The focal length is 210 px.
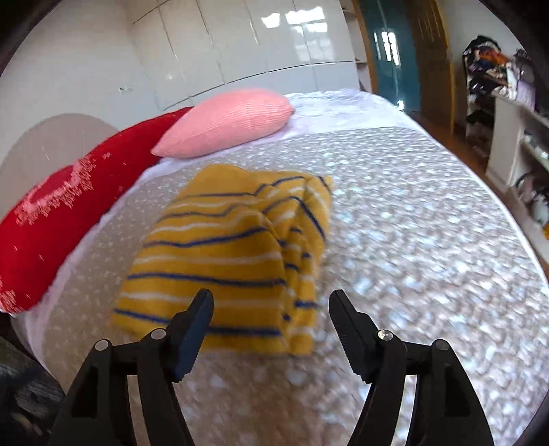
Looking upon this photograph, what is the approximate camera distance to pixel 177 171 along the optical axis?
561mm

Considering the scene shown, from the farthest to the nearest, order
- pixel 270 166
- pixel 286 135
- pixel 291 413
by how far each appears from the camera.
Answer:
pixel 286 135, pixel 270 166, pixel 291 413

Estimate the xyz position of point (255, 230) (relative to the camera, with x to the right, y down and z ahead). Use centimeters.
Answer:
(-1.2, -0.5, 17.3)

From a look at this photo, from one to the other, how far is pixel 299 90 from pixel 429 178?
1.991 metres

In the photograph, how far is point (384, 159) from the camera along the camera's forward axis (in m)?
0.326

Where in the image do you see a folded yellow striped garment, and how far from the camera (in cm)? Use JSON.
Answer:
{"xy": [233, 254], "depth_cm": 16.8}

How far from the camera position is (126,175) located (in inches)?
22.74

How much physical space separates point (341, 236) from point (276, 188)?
0.293ft

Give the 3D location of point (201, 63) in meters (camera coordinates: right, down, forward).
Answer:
(-0.702, -1.750, 1.525)

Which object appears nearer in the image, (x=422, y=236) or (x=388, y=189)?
(x=422, y=236)

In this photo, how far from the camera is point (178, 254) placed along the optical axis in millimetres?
176

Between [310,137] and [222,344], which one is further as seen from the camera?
[310,137]

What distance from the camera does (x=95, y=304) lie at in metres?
0.246

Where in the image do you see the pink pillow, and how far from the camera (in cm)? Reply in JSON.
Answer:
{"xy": [226, 124], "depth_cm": 47.8}

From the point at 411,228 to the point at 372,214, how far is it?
0.054 meters

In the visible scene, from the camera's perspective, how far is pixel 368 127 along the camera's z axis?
1.550 feet

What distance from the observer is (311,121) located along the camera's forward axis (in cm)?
59.0

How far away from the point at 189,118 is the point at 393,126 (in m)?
0.564

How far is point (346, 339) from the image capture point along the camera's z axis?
82 millimetres

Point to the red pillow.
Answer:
(62, 213)
